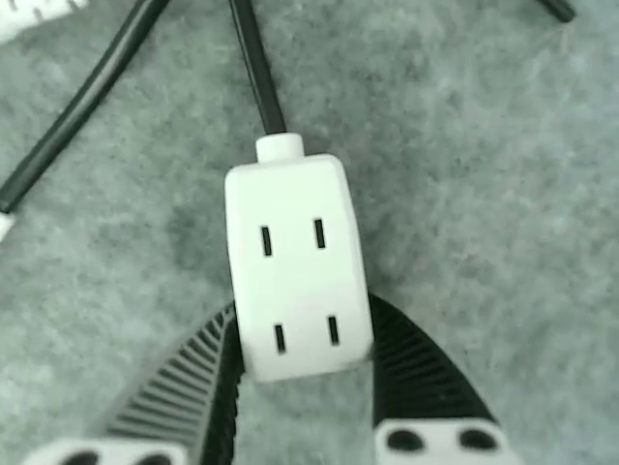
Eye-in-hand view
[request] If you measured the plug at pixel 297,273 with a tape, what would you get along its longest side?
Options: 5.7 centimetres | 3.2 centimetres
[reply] 5.7 centimetres
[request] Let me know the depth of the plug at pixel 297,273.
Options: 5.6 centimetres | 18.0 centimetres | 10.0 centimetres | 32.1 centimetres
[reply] 10.0 centimetres
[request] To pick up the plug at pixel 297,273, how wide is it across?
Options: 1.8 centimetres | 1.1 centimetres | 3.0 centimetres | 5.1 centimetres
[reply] 3.0 centimetres
